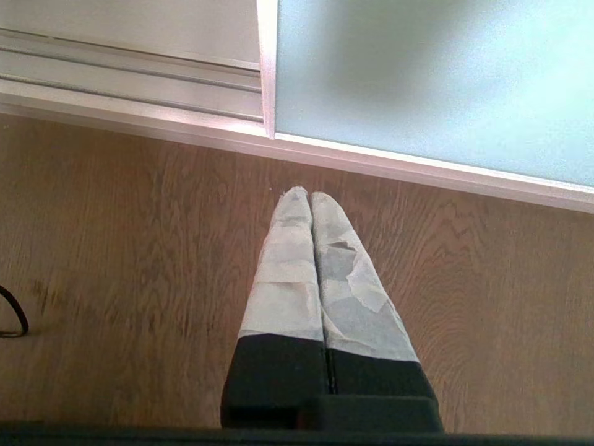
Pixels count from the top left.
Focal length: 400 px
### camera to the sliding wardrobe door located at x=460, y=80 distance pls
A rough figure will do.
Approximately 37 centimetres.

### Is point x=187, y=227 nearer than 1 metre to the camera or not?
Yes.

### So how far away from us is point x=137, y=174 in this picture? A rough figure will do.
Approximately 58 centimetres.

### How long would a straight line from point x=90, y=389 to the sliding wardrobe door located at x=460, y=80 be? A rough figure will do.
Approximately 60 centimetres.

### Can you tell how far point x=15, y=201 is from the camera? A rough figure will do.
Approximately 56 centimetres.

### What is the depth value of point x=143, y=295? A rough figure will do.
Approximately 56 centimetres.

